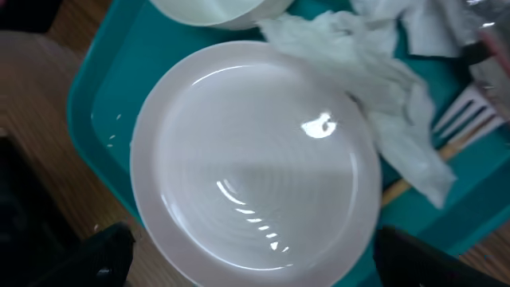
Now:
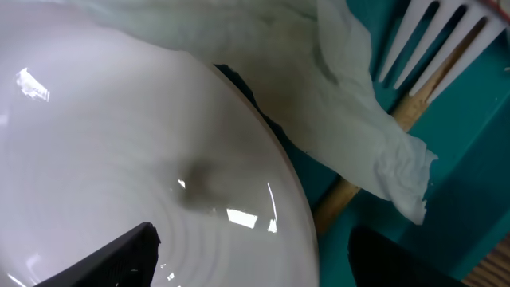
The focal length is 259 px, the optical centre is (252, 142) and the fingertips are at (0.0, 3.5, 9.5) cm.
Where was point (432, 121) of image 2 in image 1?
[459, 161]
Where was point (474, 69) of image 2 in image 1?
[488, 139]
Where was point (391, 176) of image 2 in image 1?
[428, 181]
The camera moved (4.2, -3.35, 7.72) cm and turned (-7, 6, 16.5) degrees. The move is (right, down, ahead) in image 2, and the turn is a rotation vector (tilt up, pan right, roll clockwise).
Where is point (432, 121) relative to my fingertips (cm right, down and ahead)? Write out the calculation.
In image 1: (459, 161)
Lens distortion: small
Without the rotation = (459, 161) rotated by (7, -6, -16.5) degrees = (413, 77)
Parallax in y = 77 - 121 = -44 px
Pixels from centre = 77 - 142 = -65 px
Depth = (focal length · move down - pixels from centre · move ahead) / parallax = (259 · (-3.35) - (-65) · 7.72) / (-44) = (-867.65 - (-501.8)) / (-44) = -365.85 / (-44) = 8.3 cm
Right of the camera = (x - centre x) · depth / focal length = (432 - 252) · 8.3 / 259 = 5.8 cm
Down from the camera = (y - centre y) · depth / focal length = (121 - 142) · 8.3 / 259 = -0.7 cm
Offset = (right, down, depth) - fingertips = (5.8, -0.7, 8.3) - (0.0, 3.5, 9.5) = (5.8, -4.2, -1.2) cm
Would the fingertips close on that exact spot? no
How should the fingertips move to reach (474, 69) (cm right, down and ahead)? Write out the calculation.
In image 1: (488, 139)
Lens distortion: small
Without the rotation = (488, 139) rotated by (7, -6, -16.5) degrees = (434, 50)
Parallax in x = 434 - 474 = -40 px
Pixels from centre = 434 - 252 = 182 px
Depth = (focal length · move right - pixels from centre · move ahead) / parallax = (259 · 4.2 - 182 · 7.72) / (-40) = (1087.8 - 1405.04) / (-40) = -317.24 / (-40) = 7.9 cm
Right of the camera = (x - centre x) · depth / focal length = (474 - 252) · 7.9 / 259 = 6.8 cm
Down from the camera = (y - centre y) · depth / focal length = (69 - 142) · 7.9 / 259 = -2.2 cm
Offset = (right, down, depth) - fingertips = (6.8, -2.2, 7.9) - (0.0, 3.5, 9.5) = (6.8, -5.7, -1.6) cm
Would the fingertips close on that exact spot? no
